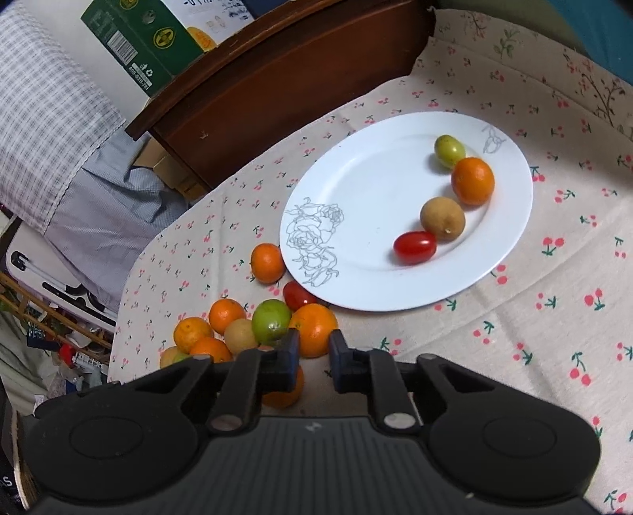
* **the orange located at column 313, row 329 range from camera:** 15.9 cm
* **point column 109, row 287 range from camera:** 60.5 cm
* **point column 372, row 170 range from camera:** 24.7 cm
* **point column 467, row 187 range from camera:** 16.1 cm
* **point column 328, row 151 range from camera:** 28.1 cm
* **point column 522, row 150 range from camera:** 18.0 cm
